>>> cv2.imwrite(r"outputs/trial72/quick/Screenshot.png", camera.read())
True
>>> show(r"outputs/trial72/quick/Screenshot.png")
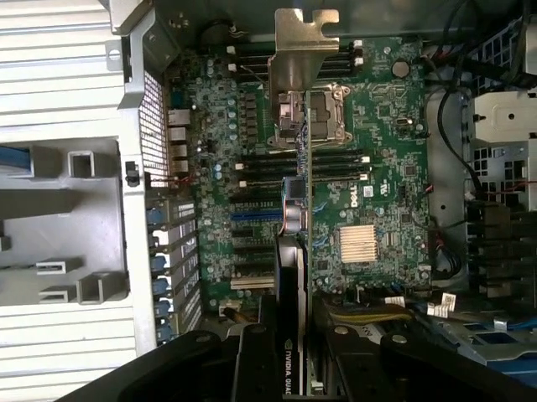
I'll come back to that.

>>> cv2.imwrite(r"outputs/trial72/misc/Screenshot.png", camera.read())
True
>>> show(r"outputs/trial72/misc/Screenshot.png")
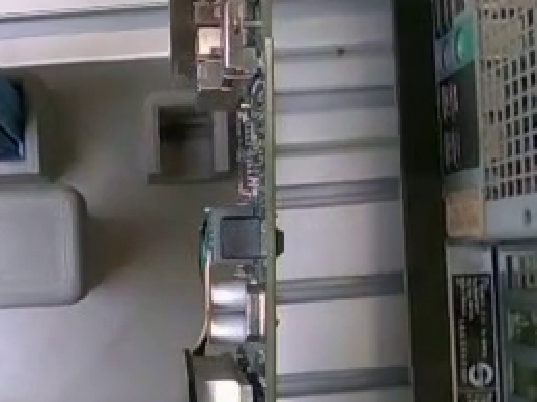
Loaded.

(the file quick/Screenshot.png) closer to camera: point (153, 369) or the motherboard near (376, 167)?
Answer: Point (153, 369).
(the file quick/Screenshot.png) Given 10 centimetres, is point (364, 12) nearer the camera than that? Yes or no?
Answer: No
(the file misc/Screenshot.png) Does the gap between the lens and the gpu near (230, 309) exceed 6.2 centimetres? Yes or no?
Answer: Yes
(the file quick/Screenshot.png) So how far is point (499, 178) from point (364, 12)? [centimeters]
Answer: 23.6 centimetres or so.
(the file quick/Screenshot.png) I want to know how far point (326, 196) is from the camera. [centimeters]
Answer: About 40.2 centimetres from the camera.
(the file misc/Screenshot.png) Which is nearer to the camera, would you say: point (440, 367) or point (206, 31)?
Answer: It's point (206, 31).
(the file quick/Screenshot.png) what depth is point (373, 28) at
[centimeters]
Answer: Depth: 37.8 centimetres.
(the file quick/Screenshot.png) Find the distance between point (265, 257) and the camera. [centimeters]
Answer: 40.2 centimetres, roughly.
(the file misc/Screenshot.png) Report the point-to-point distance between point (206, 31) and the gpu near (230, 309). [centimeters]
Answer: Somewhere around 5.7 centimetres.
